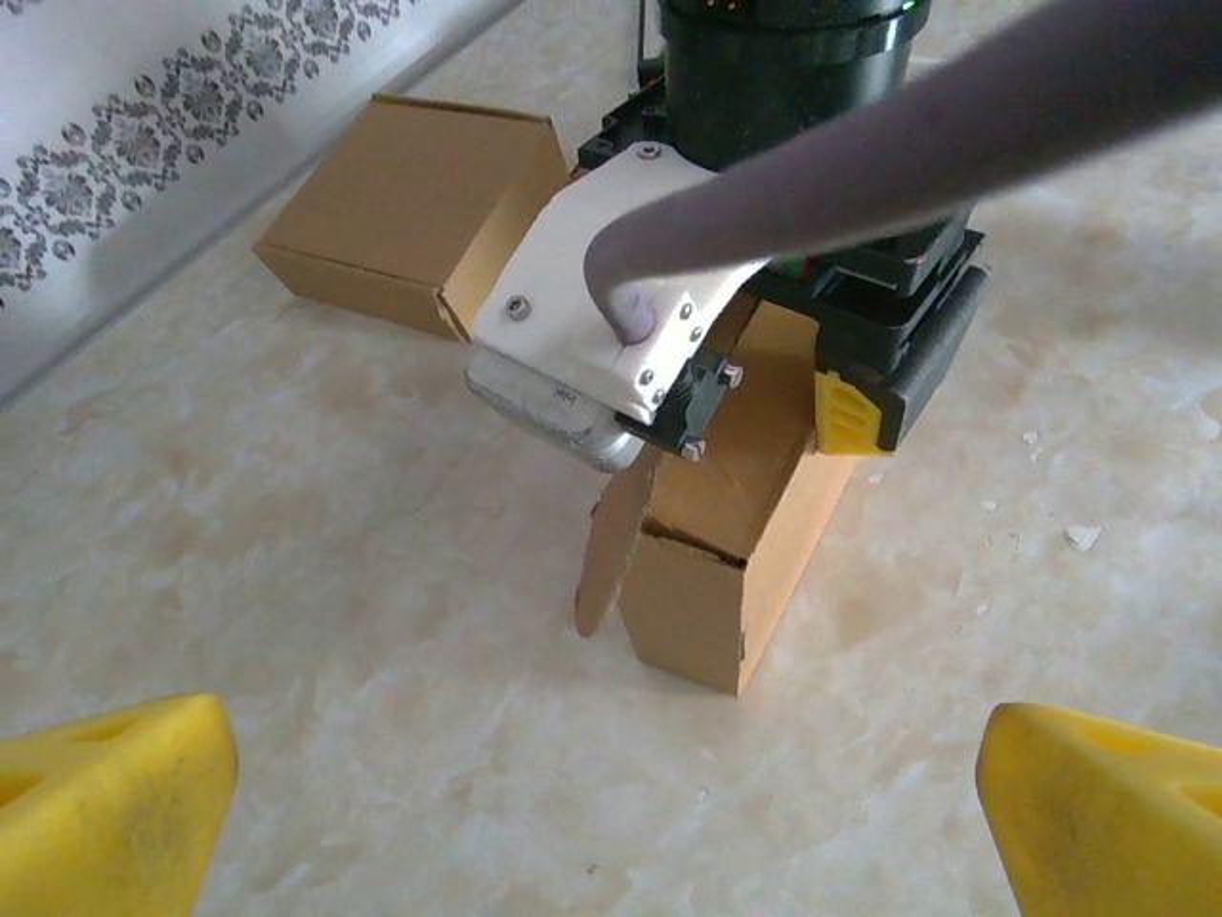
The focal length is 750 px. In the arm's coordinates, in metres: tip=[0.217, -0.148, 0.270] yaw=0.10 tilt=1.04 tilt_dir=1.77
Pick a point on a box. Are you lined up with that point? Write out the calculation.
Box: at (409, 218)
Spot straight below the gripper: (700, 886)
Error right in the picture ≈ -0.157 m
Error up in the picture ≈ 0.365 m
Picture right, in the arm's axes = (cos(yaw), sin(yaw)) = (cos(0.10), sin(0.10)) = (0.995, 0.100)
Picture up, in the arm's axes = (-sin(yaw), cos(yaw)) = (-0.100, 0.995)
Move = error right × picture right + error up × picture up = -0.157 × (0.995, 0.100) + 0.365 × (-0.100, 0.995) = (-0.193, 0.347) m
New position = tip + move = (0.217, -0.148) + (-0.193, 0.347) = (0.024, 0.199) m
Length of the move = √((-0.193)² + 0.347²) = 0.397 m
Lined up (within 0.02 m)? 0.397 ≥ 0.02, so no
